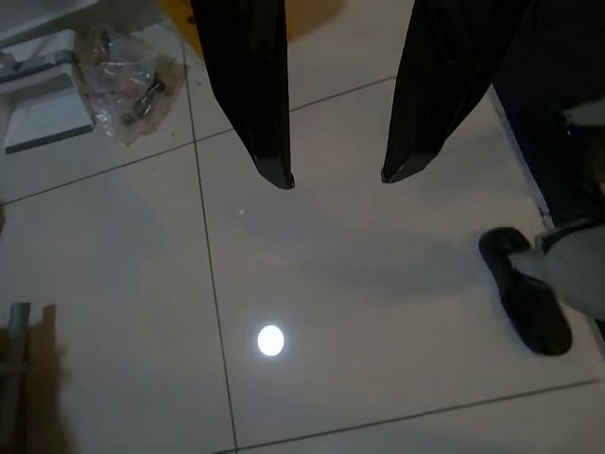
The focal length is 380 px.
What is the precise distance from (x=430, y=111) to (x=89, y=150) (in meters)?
0.806

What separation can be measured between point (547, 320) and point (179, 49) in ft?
2.625

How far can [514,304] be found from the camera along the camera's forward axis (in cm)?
49.6

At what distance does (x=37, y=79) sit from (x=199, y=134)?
0.357 metres

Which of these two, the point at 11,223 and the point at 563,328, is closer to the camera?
the point at 563,328

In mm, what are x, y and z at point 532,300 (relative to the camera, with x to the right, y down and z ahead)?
(302, 87, 485)

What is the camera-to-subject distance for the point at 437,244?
0.569 meters

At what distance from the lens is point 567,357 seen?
0.499 m

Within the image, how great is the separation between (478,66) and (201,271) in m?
0.606

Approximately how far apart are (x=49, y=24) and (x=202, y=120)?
0.399 m

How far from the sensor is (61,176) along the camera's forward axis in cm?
73.3

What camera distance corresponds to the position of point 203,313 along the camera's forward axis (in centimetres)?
60.9

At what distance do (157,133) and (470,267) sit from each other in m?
0.601

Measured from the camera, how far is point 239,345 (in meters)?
0.585

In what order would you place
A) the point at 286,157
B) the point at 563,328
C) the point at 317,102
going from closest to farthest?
the point at 286,157 < the point at 563,328 < the point at 317,102

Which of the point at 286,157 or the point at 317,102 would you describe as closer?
the point at 286,157

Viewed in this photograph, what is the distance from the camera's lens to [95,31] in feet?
2.534

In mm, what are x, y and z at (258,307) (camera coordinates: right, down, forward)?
(-70, 118, 596)

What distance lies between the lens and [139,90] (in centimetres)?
73.3

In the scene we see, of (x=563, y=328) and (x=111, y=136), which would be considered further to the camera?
(x=111, y=136)

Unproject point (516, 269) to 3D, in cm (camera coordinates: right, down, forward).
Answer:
(28.4, 4.7, 49.2)

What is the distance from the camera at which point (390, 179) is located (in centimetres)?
10.1

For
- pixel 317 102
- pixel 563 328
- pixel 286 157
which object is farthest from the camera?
pixel 317 102
